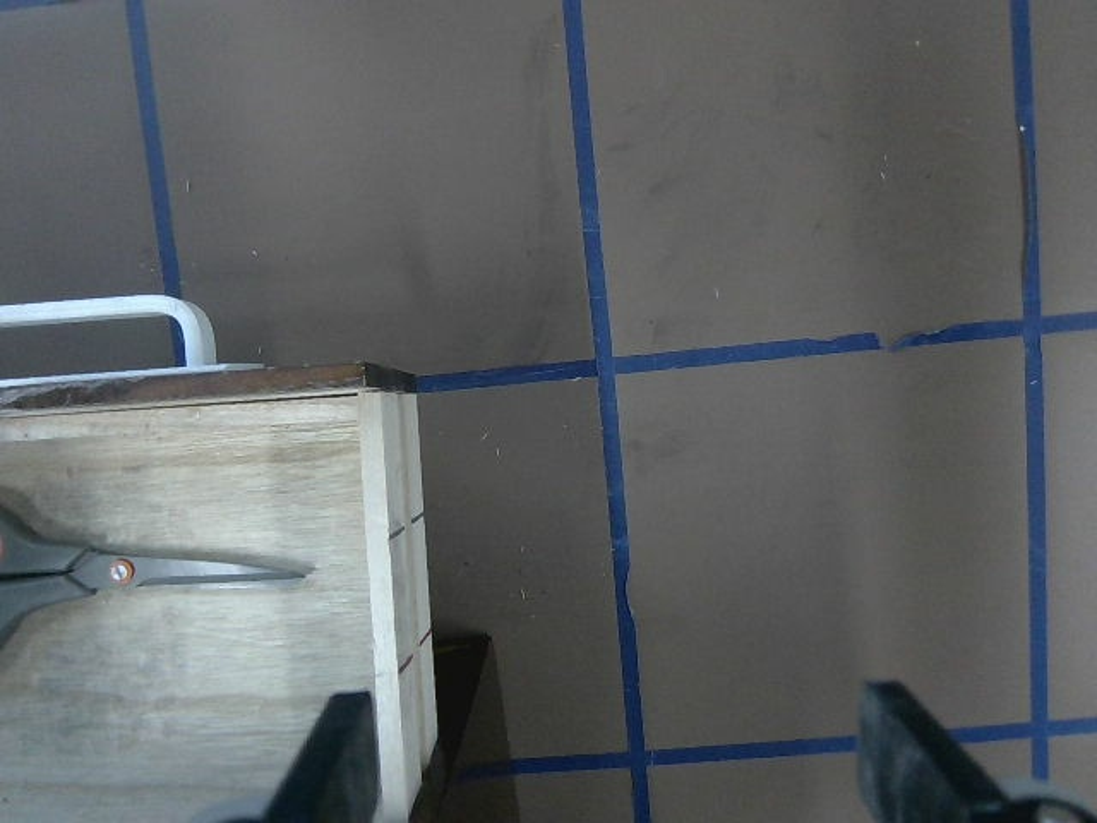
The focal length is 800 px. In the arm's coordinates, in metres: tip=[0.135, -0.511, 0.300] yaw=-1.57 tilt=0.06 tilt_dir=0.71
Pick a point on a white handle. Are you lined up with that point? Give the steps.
White handle: at (199, 350)
Going straight down, the gripper lands at: (598, 482)
Offset right in the image ≈ -0.158 m
Offset up in the image ≈ 0.078 m
Image right, in the arm's axes = (cos(yaw), sin(yaw)) = (cos(-1.57), sin(-1.57)) = (0.001, -1.000)
Image up, in the arm's axes = (-sin(yaw), cos(yaw)) = (1.000, 0.001)
Move = offset right · image right + offset up · image up = -0.158 · (0.001, -1.000) + 0.078 · (1.000, 0.001) = (0.078, 0.158) m
New position = tip + move = (0.135, -0.511) + (0.078, 0.158) = (0.213, -0.353) m
Distance to move = √(0.078² + 0.158²) = 0.176 m
Lined up (within 0.02 m)? 0.176 ≥ 0.02, so no
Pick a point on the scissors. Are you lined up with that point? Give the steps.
Scissors: at (43, 573)
Going straight down, the gripper lands at: (598, 482)
Offset right in the image ≈ -0.246 m
Offset up in the image ≈ -0.018 m
Image right, in the arm's axes = (cos(yaw), sin(yaw)) = (cos(-1.57), sin(-1.57)) = (0.001, -1.000)
Image up, in the arm's axes = (-sin(yaw), cos(yaw)) = (1.000, 0.001)
Move = offset right · image right + offset up · image up = -0.246 · (0.001, -1.000) + (-0.018) · (1.000, 0.001) = (-0.018, 0.246) m
New position = tip + move = (0.135, -0.511) + (-0.018, 0.246) = (0.117, -0.265) m
Distance to move = √((-0.018)² + 0.246²) = 0.247 m
Lined up (within 0.02 m)? 0.247 ≥ 0.02, so no
